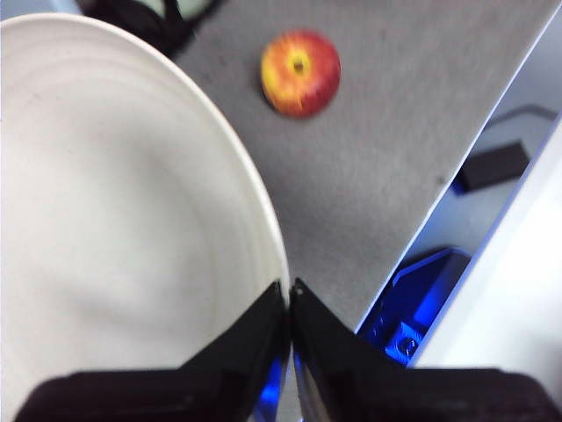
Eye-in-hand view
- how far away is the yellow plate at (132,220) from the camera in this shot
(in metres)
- 0.178m.
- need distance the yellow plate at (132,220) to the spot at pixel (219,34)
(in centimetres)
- I'd say 31.7cm.
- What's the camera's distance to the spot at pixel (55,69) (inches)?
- About 6.0in from the camera.
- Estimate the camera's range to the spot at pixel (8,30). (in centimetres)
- That's 14.0cm.
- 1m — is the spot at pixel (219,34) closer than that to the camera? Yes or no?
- yes
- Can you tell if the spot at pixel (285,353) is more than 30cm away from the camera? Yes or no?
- no
